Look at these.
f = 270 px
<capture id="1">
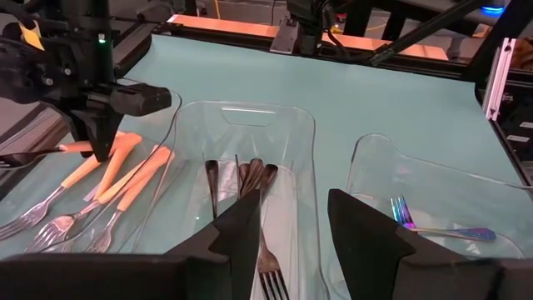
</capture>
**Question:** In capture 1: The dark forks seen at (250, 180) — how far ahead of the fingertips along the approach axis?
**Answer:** 25.3 cm.

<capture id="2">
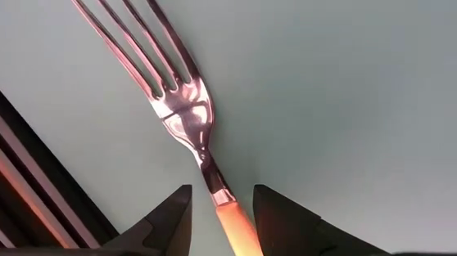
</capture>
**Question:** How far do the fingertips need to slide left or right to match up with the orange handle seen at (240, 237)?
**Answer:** 0.9 cm to the right.

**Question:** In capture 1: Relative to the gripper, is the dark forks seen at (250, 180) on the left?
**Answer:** Yes.

